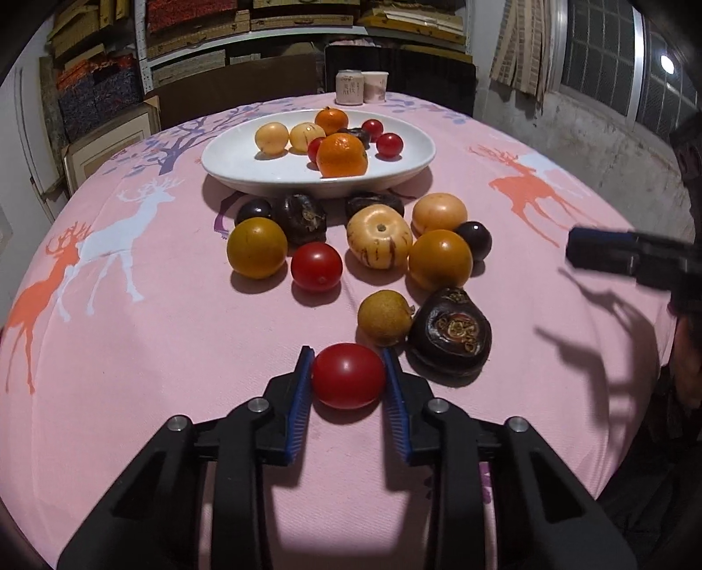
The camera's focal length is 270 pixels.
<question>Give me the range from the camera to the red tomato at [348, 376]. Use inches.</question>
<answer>3.9in</answer>
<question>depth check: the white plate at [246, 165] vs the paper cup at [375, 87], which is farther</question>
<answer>The paper cup</answer>
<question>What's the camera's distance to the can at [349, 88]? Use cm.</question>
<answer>49.2cm</answer>
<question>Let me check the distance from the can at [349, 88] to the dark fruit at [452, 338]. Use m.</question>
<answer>0.612m</answer>
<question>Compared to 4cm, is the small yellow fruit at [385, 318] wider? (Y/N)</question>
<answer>N</answer>
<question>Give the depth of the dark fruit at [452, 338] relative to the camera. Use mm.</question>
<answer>116mm</answer>
